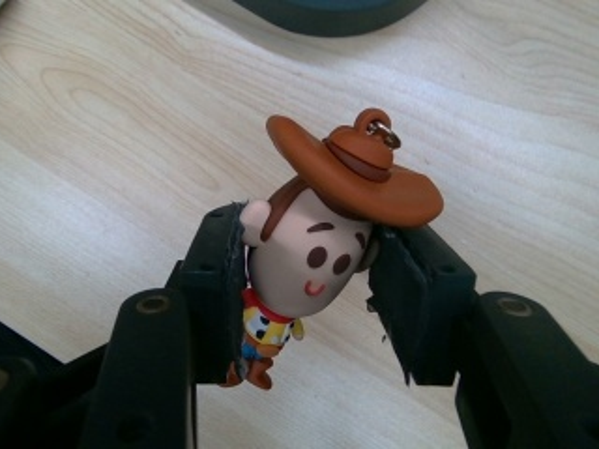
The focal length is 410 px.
Question: What's the distance between the surface at (437, 156) and the surface at (118, 188) (cm)?
Answer: 18.0 cm

Question: Report the point-to-point distance between the surface at (566, 249) and the surface at (511, 139). I need it in cm.
Answer: 6.7 cm

Question: How far away from the viewer does the surface at (118, 188) sit (cm)?
Answer: 22.9 cm

Question: What's the distance from my viewpoint to the surface at (324, 36) (cm)?
Answer: 22.6 cm

Question: Give me the depth of the surface at (437, 156). I need it in cm.
Answer: 22.8 cm

Question: please estimate depth for the surface at (511, 139)
I need it in cm.
Answer: 22.8 cm

Question: How far away does the surface at (279, 365) sit from the point where this was shot (cm)?
Answer: 22.8 cm

